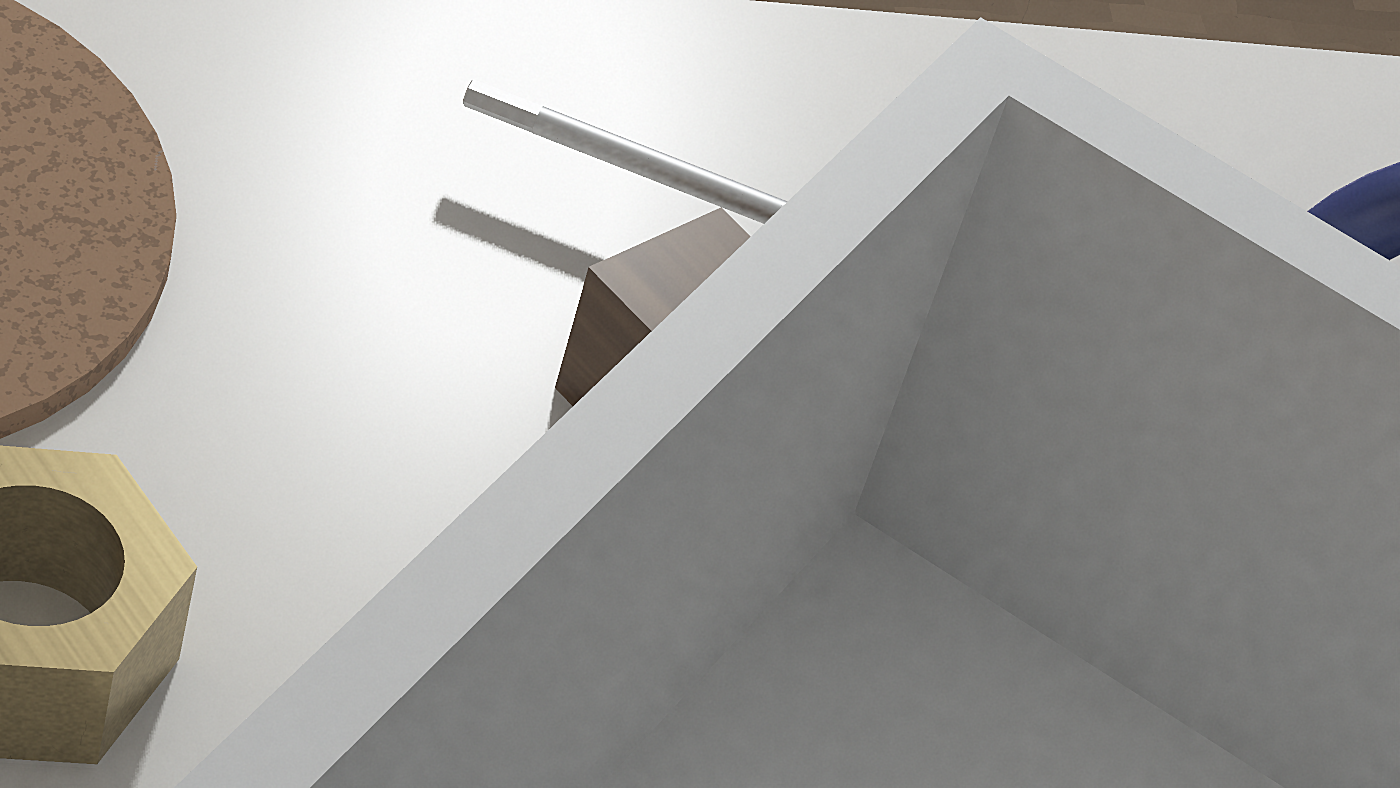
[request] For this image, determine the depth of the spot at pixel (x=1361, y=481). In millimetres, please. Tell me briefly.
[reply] I'd estimate 457 millimetres.
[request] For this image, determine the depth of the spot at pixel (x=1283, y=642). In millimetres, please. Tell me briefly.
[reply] I'd estimate 478 millimetres.
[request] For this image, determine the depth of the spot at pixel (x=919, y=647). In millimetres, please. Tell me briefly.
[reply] I'd estimate 493 millimetres.
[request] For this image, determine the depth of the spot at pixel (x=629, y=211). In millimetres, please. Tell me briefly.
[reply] I'd estimate 539 millimetres.
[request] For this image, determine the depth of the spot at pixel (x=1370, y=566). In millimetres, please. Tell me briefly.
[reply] I'd estimate 464 millimetres.
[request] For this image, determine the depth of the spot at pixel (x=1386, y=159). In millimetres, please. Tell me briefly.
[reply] I'd estimate 580 millimetres.
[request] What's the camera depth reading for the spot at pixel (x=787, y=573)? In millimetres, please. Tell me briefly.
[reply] About 492 millimetres.
